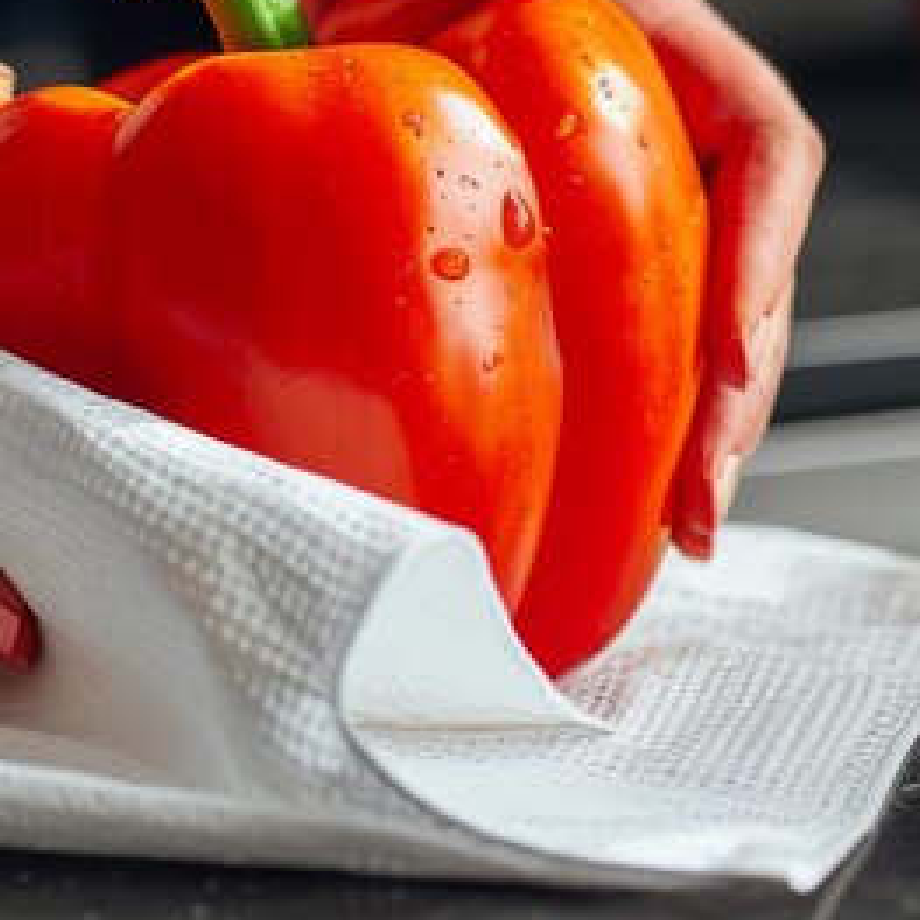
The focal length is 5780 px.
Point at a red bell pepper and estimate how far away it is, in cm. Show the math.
Location: (365, 250)
Endpoints: (29, 96), (687, 411)
Apparent size = √((687 − 29)² + (411 − 96)²) = 730 px
True size ≈ 10.5 cm
Depth = focal length × true size / apparent size = 5780 × 10.5 / 730 = 83.1 cm
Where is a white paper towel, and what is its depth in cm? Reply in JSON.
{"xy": [138, 680], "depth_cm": 79.6}
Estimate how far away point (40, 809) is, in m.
0.780
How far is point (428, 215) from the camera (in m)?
0.823
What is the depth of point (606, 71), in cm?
85.7
